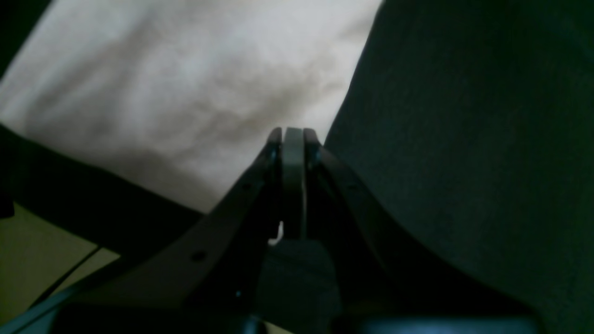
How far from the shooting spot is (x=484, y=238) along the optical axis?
0.563 ft

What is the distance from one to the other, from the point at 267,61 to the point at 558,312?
0.268m

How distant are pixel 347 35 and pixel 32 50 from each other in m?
0.222

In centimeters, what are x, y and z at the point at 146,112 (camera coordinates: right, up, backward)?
(-10.6, 3.8, -17.8)

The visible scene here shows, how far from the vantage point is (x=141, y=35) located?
172 mm

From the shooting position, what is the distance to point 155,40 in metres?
0.172

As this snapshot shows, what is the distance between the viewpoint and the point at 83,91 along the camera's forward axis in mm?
178

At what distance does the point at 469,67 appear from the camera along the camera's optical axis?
162 mm

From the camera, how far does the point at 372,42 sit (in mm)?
165

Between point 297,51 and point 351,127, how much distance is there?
0.205 ft

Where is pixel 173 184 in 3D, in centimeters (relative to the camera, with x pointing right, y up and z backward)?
(-8.8, -1.3, -18.2)

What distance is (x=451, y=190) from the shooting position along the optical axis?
170 millimetres

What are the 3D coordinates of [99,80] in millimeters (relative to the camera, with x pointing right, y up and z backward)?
(-138, 60, -176)

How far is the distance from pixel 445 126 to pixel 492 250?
9.1 centimetres

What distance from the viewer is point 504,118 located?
0.535 ft

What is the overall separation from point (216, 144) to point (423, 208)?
0.488ft

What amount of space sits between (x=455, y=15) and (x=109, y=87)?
0.236m

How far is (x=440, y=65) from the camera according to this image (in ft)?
0.535
